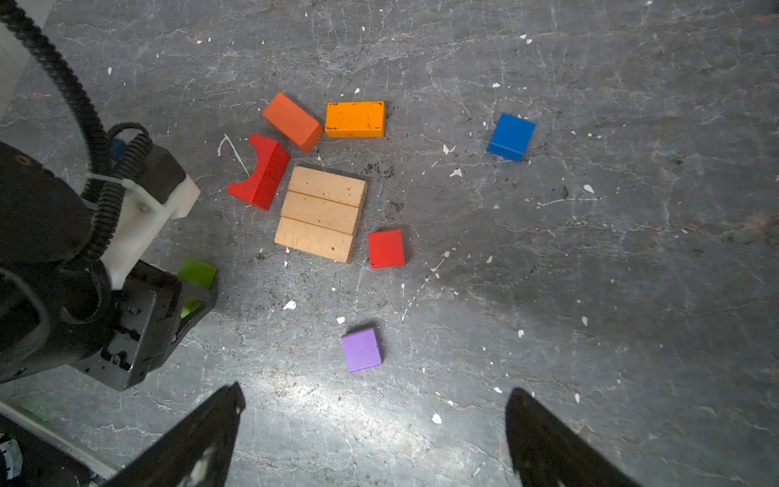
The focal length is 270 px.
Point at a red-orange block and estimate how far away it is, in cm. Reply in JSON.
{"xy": [296, 124], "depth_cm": 27.6}
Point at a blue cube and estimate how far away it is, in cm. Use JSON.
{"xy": [512, 134], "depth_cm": 23.9}
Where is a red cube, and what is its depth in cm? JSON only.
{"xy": [385, 242], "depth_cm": 24.4}
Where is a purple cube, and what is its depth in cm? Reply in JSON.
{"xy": [361, 345], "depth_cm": 23.3}
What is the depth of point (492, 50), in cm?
26.9
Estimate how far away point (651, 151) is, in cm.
23.3
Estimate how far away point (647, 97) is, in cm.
24.0
